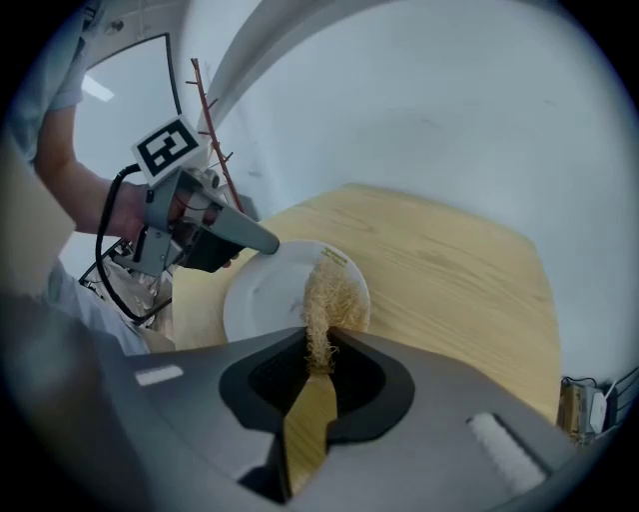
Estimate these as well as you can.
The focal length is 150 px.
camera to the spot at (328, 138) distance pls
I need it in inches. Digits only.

18

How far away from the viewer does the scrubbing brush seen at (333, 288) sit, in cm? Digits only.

12

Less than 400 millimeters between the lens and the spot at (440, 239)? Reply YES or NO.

YES

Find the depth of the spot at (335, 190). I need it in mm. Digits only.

464

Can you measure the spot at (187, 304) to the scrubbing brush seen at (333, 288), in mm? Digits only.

238

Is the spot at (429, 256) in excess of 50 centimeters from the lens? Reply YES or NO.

NO

